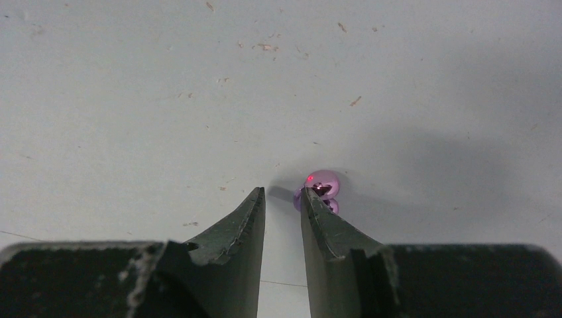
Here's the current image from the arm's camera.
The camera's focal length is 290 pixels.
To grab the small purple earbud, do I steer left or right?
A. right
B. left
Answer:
A.
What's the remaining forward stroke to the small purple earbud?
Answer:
11 millimeters
